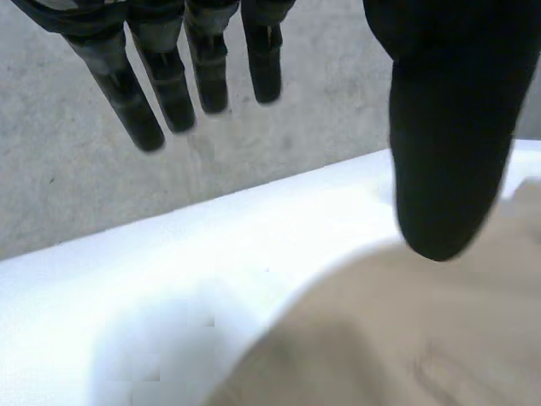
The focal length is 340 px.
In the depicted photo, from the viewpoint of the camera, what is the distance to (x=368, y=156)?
2.550 ft

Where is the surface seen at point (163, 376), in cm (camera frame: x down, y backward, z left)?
(11.7, -22.3, 7.2)

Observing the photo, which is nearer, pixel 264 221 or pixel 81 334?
pixel 81 334

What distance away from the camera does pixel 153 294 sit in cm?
32.8

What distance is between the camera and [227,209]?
22.05 inches

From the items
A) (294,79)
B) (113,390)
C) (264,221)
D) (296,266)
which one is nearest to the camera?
(113,390)

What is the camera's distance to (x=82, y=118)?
20.18 inches

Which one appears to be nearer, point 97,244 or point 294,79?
point 97,244

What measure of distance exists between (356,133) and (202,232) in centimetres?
47.1

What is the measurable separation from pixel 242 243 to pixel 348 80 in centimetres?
49.8

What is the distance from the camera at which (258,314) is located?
0.886ft

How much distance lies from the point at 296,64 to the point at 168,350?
58.5cm

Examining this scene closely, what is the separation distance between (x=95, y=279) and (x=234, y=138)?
1.179 feet

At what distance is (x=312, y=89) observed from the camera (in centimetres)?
69.8

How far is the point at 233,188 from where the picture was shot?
0.657 metres

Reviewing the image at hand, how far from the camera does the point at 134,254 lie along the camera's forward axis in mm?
438

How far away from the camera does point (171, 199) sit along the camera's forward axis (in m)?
0.604

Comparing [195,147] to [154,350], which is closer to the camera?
[154,350]

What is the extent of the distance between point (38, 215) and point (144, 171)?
0.169 m

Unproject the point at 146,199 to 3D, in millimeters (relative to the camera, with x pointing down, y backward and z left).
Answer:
(-6, -582, 215)

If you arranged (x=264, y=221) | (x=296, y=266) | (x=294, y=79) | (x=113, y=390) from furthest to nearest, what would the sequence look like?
(x=294, y=79), (x=264, y=221), (x=296, y=266), (x=113, y=390)

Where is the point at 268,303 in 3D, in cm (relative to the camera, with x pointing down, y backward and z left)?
(8.6, -28.3, 0.1)

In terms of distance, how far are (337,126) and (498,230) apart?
0.467 meters
